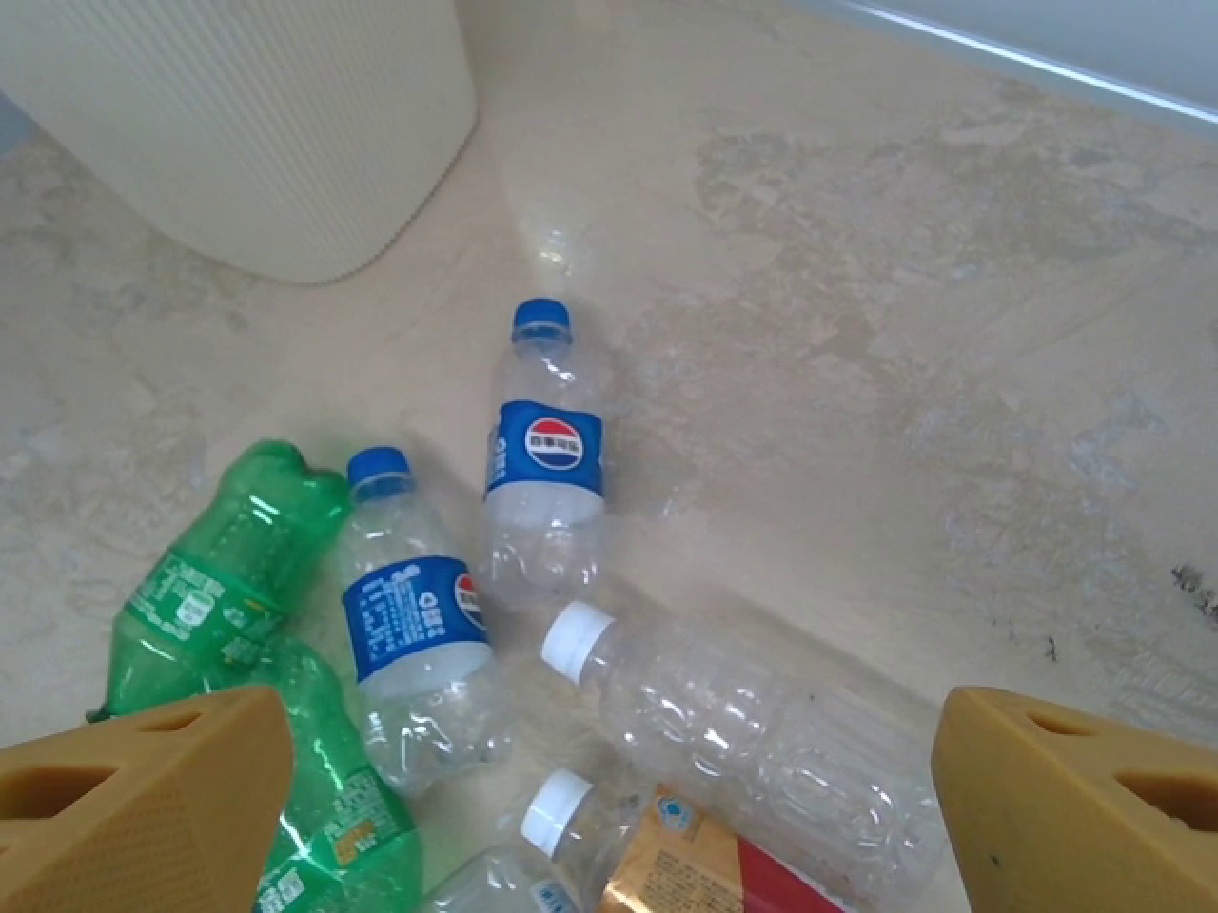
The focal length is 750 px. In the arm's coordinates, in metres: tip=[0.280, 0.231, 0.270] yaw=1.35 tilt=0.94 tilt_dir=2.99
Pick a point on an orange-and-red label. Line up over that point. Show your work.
Orange-and-red label: at (667, 866)
Where the gripper would land: (661, 794)
Offset right in the picture ≈ 0.002 m
Offset up in the picture ≈ -0.023 m
Picture right, in the arm's axes = (cos(yaw), sin(yaw)) = (cos(1.35), sin(1.35)) = (0.219, 0.976)
Picture up, in the arm's axes = (-sin(yaw), cos(yaw)) = (-0.976, 0.219)
Move = offset right × picture right + offset up × picture up = 0.002 × (0.219, 0.976) + (-0.023) × (-0.976, 0.219) = (0.023, -0.003) m
Target = tip + move = (0.280, 0.231) + (0.023, -0.003) = (0.303, 0.228) m
Distance to move = √(0.023² + (-0.003)²) = 0.023 m
Already lined up (within 0.02 m)? 0.023 ≥ 0.02, so no
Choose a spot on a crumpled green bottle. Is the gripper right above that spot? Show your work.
Crumpled green bottle: at (210, 581)
Where the gripper would land: (661, 794)
Offset right in the picture ≈ -0.193 m
Offset up in the picture ≈ 0.083 m
Picture right, in the arm's axes = (cos(yaw), sin(yaw)) = (cos(1.35), sin(1.35)) = (0.219, 0.976)
Picture up, in the arm's axes = (-sin(yaw), cos(yaw)) = (-0.976, 0.219)
Move = offset right × picture right + offset up × picture up = -0.193 × (0.219, 0.976) + 0.083 × (-0.976, 0.219) = (-0.123, -0.170) m
Target = tip + move = (0.280, 0.231) + (-0.123, -0.170) = (0.157, 0.061) m
Distance to move = √((-0.123)² + (-0.170)²) = 0.210 m
Lined up (within 0.02 m)? 0.210 ≥ 0.02, so no
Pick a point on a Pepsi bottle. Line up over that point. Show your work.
Pepsi bottle: at (547, 457)
Where the gripper would land: (661, 794)
Offset right in the picture ≈ -0.047 m
Offset up in the picture ≈ 0.137 m
Picture right, in the arm's axes = (cos(yaw), sin(yaw)) = (cos(1.35), sin(1.35)) = (0.219, 0.976)
Picture up, in the arm's axes = (-sin(yaw), cos(yaw)) = (-0.976, 0.219)
Move = offset right × picture right + offset up × picture up = -0.047 × (0.219, 0.976) + 0.137 × (-0.976, 0.219) = (-0.144, -0.016) m
Target = tip + move = (0.280, 0.231) + (-0.144, -0.016) = (0.136, 0.215) m
Distance to move = √((-0.144)² + (-0.016)²) = 0.145 m
Already lined up (within 0.02 m)? 0.145 ≥ 0.02, so no
